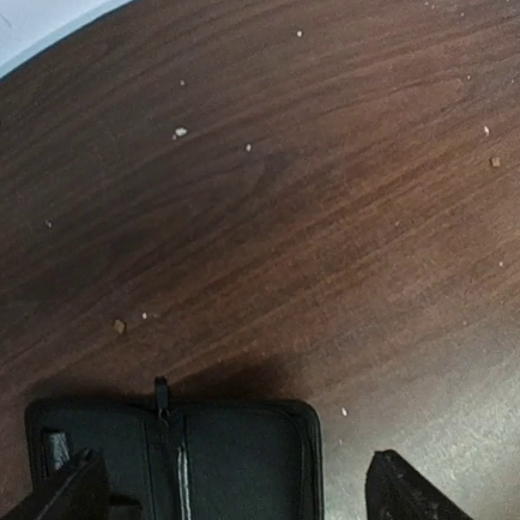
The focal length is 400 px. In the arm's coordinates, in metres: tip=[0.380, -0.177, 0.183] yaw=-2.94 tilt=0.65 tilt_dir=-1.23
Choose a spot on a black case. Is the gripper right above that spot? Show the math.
Black case: at (207, 470)
Where the gripper would land: (262, 402)
Gap right in the image ≈ -0.037 m
Gap up in the image ≈ -0.050 m
Image right, in the arm's axes = (cos(yaw), sin(yaw)) = (cos(-2.94), sin(-2.94)) = (-0.980, -0.200)
Image up, in the arm's axes = (-sin(yaw), cos(yaw)) = (0.200, -0.980)
Move = gap right * image right + gap up * image up = -0.037 * (-0.980, -0.200) + (-0.050) * (0.200, -0.980) = (0.026, 0.056) m
Goal = tip + move = (0.380, -0.177) + (0.026, 0.056) = (0.406, -0.121) m
Length of the move = sqrt(0.026^2 + 0.056^2) = 0.062 m
Lined up (within 0.02 m)? 0.062 >= 0.02, so no
